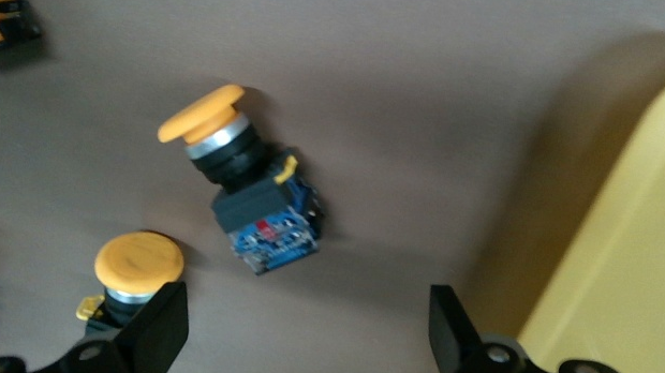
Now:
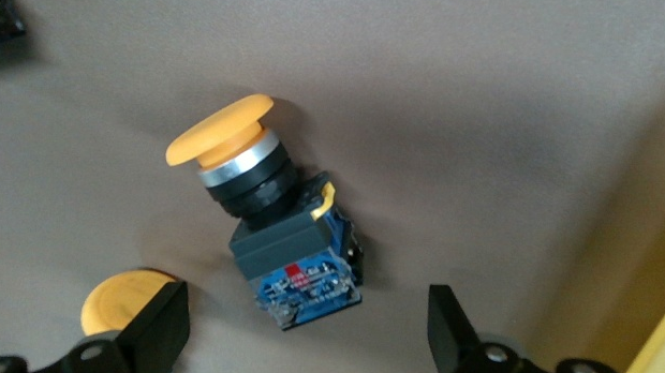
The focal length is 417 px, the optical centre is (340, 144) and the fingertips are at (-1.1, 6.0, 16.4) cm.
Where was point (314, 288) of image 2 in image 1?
[279, 239]
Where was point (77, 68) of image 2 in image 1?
[83, 64]
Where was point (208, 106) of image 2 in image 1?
[192, 94]
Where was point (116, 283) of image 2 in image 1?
[122, 242]
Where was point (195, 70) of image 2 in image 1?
[181, 64]
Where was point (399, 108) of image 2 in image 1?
[354, 94]
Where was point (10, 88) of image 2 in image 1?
[29, 81]
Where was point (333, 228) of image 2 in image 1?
[295, 193]
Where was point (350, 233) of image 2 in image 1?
[312, 197]
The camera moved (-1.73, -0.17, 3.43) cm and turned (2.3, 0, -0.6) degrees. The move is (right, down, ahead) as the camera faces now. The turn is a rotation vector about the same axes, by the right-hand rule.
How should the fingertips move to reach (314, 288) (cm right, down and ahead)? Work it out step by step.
Match in image 1: (279, 239)
Lens distortion: small
Corrected for the turn = (279, 239) rotated by (-2.3, 0, 0.6) degrees = (277, 256)
Shift in x = 277 - 314 = -37 px
Pixels from centre = 277 - 340 = -63 px
Depth = (focal length * move right - pixels from centre * move ahead) / shift = (417 * (-1.73) - (-63) * 3.43) / (-37) = (-721.41 - (-216.09)) / (-37) = -505.32 / (-37) = 13.7 cm
Right of the camera = (x - centre x) * depth / focal length = (314 - 340) * 13.7 / 417 = -0.9 cm
Down from the camera = (y - centre y) * depth / focal length = (288 - 144) * 13.7 / 417 = 4.7 cm
Offset = (right, down, depth) - fingertips = (-0.9, 4.7, 13.7) - (-1.1, 6.0, 16.4) = (0.2, -1.3, -2.7) cm
Would closing now pinch that exact spot? maybe
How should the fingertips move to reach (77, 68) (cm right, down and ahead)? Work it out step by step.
Match in image 1: (83, 64)
Lens distortion: small, but the point shifts too little to triangulate reliably
Depth by eye: about 15.4 cm
Right of the camera = (x - centre x) * depth / focal length = (77 - 340) * 15.4 / 417 = -9.7 cm
Down from the camera = (y - centre y) * depth / focal length = (68 - 144) * 15.4 / 417 = -2.8 cm
Offset = (right, down, depth) - fingertips = (-9.7, -2.8, 15.4) - (-1.1, 6.0, 16.4) = (-8.6, -8.8, -1.0) cm
Would closing now pinch that exact spot? no
